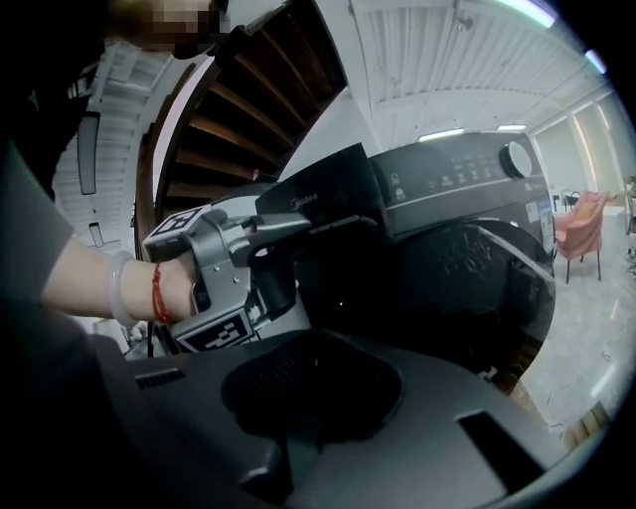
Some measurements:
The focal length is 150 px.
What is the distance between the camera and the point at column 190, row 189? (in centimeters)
99.3
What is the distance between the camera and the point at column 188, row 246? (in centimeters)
10.5
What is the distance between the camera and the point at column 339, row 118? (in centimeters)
141.3
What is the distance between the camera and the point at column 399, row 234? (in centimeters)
21.4
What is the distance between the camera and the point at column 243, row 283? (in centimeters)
11.0
